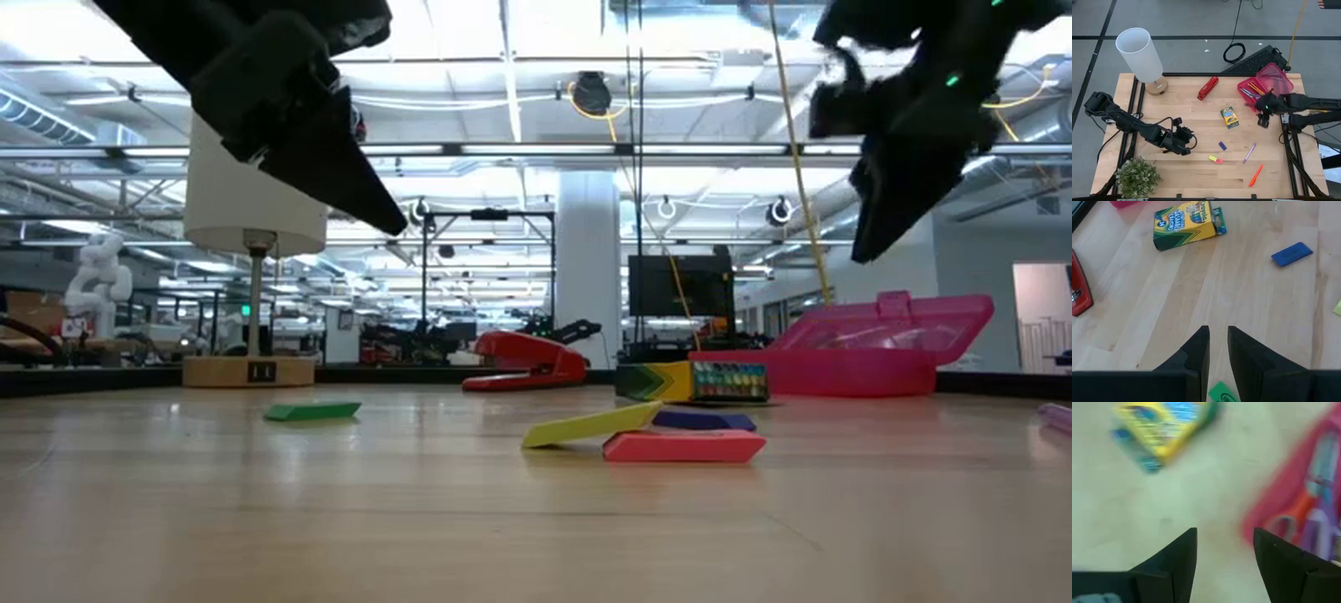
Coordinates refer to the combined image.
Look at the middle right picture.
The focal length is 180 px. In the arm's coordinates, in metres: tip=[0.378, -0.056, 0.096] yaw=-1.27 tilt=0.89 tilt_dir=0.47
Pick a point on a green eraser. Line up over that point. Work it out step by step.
Green eraser: pixel (1224, 393)
Spot straight below the gripper: (1231, 365)
Error right in the image ≈ -0.008 m
Error up in the image ≈ -0.027 m
Image right, in the arm's axes = (cos(yaw), sin(yaw)) = (cos(-1.27), sin(-1.27)) = (0.296, -0.955)
Image up, in the arm's axes = (-sin(yaw), cos(yaw)) = (0.955, 0.296)
Move = error right · image right + error up · image up = -0.008 · (0.296, -0.955) + (-0.027) · (0.955, 0.296) = (-0.028, 0.000) m
New position = tip + move = (0.378, -0.056) + (-0.028, 0.000) = (0.350, -0.056) m
Length of the move = √((-0.028)² + 0.000²) = 0.028 m
Lined up already (within 0.02 m)? 0.028 ≥ 0.02, so no
